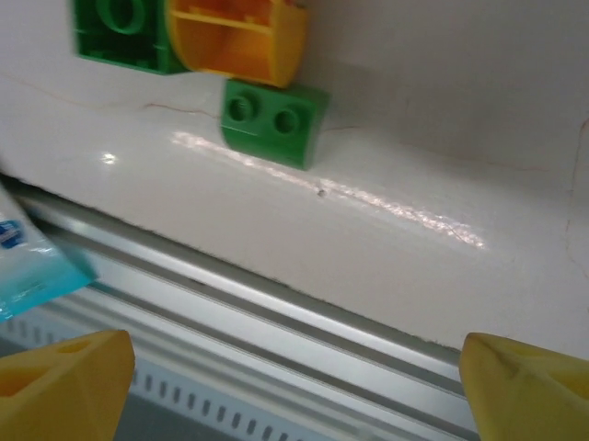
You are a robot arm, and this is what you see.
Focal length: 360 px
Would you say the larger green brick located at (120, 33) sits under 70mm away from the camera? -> no
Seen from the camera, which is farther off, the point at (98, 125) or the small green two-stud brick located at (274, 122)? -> the point at (98, 125)
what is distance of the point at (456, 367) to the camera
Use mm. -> about 177mm
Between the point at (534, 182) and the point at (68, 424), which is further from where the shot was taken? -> the point at (534, 182)
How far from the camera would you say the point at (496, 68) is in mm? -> about 122mm
